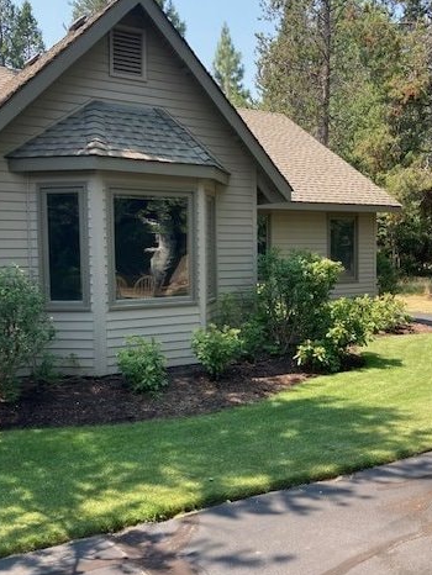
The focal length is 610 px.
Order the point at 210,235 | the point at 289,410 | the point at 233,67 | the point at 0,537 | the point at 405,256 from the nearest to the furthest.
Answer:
the point at 0,537 < the point at 289,410 < the point at 210,235 < the point at 405,256 < the point at 233,67

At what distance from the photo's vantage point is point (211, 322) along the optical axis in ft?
33.0

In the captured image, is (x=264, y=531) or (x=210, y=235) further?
(x=210, y=235)

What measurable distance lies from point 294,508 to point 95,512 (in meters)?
1.44

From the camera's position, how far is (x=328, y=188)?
1569 centimetres

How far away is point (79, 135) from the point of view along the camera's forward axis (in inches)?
341

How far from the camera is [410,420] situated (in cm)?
665

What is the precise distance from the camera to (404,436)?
606 cm

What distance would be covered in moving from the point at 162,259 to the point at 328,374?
3068 millimetres

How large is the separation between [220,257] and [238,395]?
3355 mm

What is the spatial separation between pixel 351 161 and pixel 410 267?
21.4 ft

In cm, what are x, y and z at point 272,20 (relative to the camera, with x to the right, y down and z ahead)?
(285, -1352, 3081)

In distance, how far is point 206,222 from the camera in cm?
988

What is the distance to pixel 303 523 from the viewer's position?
419cm

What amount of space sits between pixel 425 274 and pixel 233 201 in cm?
2316

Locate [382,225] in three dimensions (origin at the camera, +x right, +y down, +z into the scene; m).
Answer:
(7.97, -2.99, 28.96)

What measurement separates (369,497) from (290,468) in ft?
2.52

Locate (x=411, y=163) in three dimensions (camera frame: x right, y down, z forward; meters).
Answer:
(7.44, -4.71, 22.94)

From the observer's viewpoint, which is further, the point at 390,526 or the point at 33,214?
the point at 33,214

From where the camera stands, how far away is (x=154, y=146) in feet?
29.7

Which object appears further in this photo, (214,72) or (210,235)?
(214,72)

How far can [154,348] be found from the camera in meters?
8.06

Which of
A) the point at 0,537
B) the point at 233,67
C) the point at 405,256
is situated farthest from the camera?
the point at 233,67
